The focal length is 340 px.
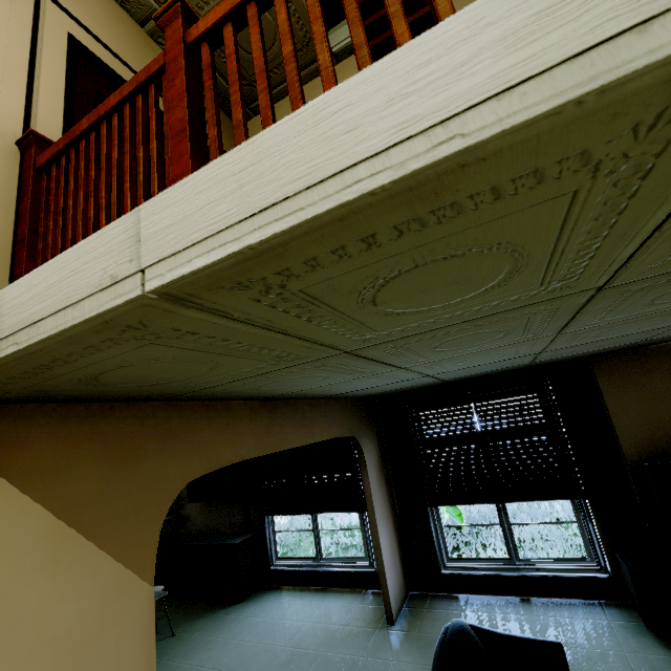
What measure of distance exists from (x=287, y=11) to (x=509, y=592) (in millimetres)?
5961

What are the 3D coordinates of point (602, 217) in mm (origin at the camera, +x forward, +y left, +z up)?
(679, -540, 239)

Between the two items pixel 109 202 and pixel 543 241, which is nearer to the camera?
pixel 543 241

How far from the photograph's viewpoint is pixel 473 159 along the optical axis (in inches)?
17.9

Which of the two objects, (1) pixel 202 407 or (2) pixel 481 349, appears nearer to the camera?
(2) pixel 481 349

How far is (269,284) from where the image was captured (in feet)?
2.39

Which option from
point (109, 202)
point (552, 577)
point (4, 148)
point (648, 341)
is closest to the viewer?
point (109, 202)

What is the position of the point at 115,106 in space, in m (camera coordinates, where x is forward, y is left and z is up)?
(1.37, 0.89, 0.93)

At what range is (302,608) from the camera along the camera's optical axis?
16.1ft

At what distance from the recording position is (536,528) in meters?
7.34

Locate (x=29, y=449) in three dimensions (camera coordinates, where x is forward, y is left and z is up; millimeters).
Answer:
(1454, 1325, -493)

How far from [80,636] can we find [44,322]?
152cm

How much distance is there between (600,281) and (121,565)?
2.40 metres

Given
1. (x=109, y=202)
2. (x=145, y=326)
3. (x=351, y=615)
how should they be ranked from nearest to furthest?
(x=145, y=326) < (x=109, y=202) < (x=351, y=615)

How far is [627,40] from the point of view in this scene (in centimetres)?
37

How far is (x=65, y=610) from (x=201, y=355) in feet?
4.26

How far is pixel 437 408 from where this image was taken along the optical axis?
5.05 meters

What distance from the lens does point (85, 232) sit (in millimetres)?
1369

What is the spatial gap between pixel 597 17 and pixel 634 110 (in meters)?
0.12

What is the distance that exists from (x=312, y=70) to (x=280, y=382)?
3084mm

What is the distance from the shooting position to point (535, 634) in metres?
3.59

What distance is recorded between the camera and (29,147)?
1.63 meters

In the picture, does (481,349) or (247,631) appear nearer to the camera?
(481,349)
